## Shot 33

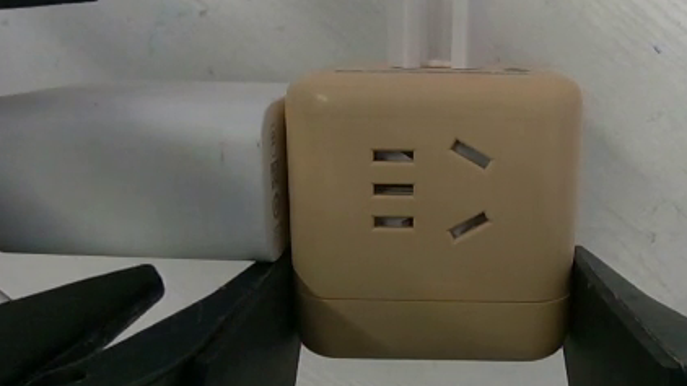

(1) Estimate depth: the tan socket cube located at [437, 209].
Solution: Roughly 12.0 centimetres.
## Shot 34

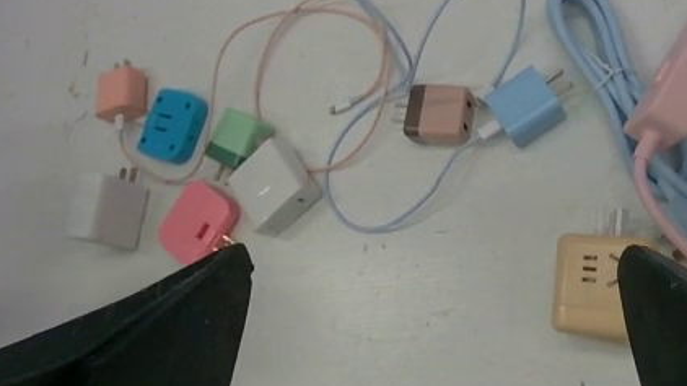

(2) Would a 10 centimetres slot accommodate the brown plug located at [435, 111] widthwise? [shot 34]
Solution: yes
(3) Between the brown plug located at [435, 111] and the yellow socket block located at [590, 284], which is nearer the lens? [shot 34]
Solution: The nearer one is the yellow socket block.
